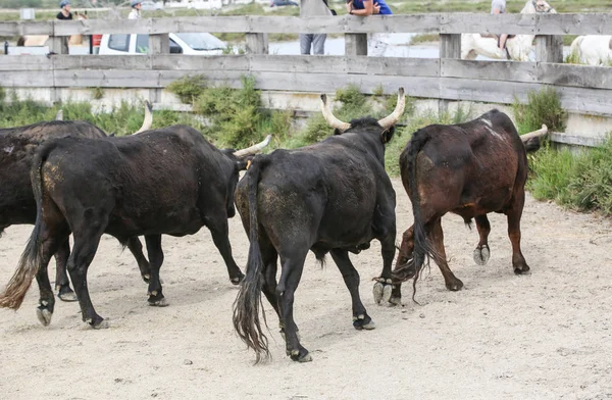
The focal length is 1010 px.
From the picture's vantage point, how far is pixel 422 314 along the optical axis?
7938 mm

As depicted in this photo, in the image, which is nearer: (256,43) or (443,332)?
(443,332)

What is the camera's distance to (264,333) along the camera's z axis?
775 centimetres

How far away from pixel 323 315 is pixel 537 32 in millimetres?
5471

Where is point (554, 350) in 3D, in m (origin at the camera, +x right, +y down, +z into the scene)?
(1.68, 1.02, 6.84)

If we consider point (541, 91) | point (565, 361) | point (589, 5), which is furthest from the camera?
point (589, 5)

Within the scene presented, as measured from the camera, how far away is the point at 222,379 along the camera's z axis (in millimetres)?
6656

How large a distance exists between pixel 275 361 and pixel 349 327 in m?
0.98

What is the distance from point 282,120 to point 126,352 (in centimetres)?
781

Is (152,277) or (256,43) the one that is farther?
(256,43)

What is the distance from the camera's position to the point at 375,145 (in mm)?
8289

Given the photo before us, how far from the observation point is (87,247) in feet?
26.1

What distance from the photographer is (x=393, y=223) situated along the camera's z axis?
26.0 ft

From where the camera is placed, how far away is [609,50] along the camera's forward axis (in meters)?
16.8

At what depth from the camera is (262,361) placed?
6977 mm

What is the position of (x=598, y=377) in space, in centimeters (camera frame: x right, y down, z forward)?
(181, 110, 627)

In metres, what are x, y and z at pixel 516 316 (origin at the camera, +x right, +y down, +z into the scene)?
(1.59, 0.88, 7.66)

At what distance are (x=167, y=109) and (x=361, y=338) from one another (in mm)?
9166

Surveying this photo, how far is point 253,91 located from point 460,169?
7262 mm

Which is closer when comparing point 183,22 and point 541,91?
point 541,91

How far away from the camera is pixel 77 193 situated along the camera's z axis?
7875 mm

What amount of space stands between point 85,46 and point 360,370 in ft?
58.5

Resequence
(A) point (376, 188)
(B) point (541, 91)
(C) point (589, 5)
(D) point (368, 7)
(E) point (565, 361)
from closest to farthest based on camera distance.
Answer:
(E) point (565, 361) → (A) point (376, 188) → (B) point (541, 91) → (D) point (368, 7) → (C) point (589, 5)
